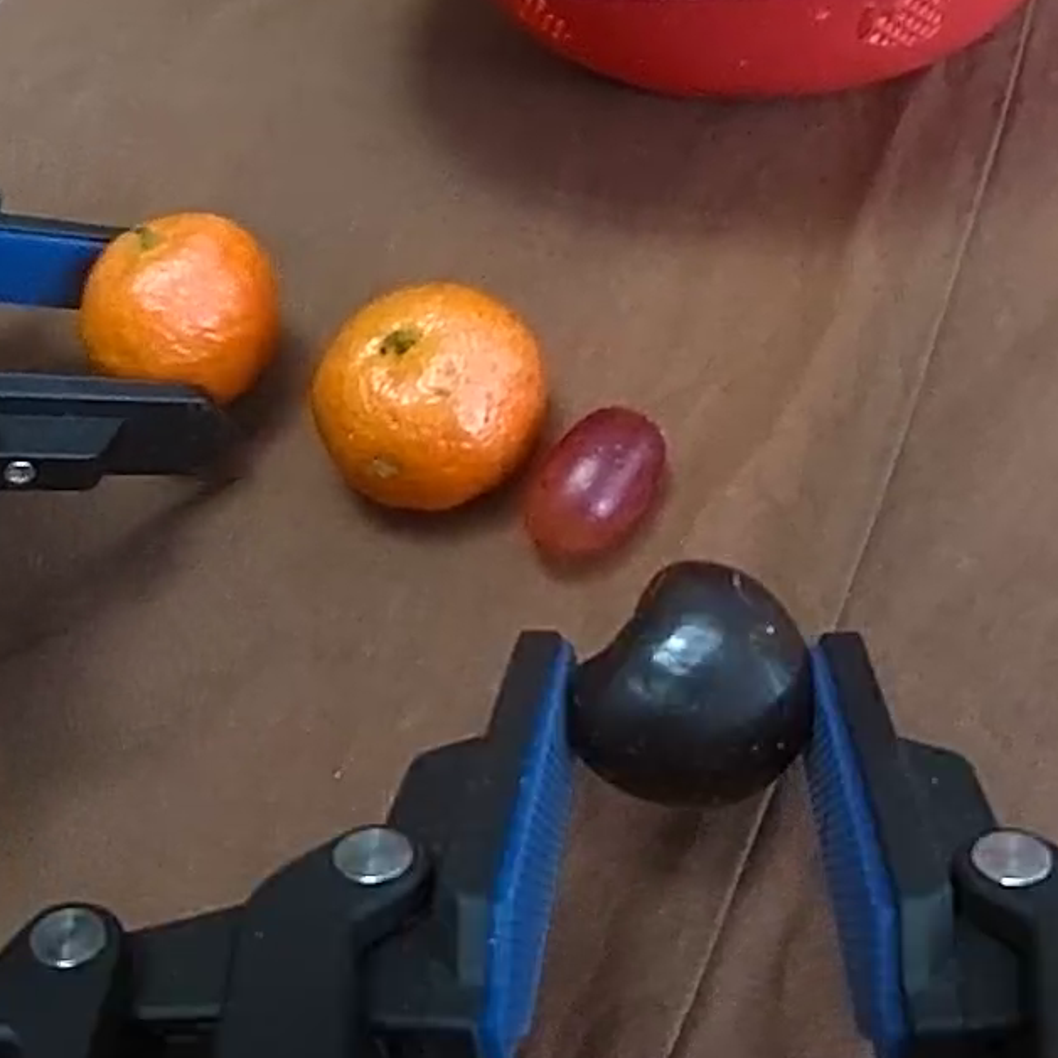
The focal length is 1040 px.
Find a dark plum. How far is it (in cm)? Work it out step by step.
Position in the image: (694, 703)
Edges: (618, 789), (783, 604)
Apparent size = √((783 - 618)² + (789 - 604)²) = 248 px
Physical size ≈ 2.7 cm
Depth = focal length × physical size / apparent size = 1040 × 2.7 / 248 = 11.3 cm
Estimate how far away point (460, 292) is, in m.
0.167
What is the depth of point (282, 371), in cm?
19.7
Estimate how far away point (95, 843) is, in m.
0.142
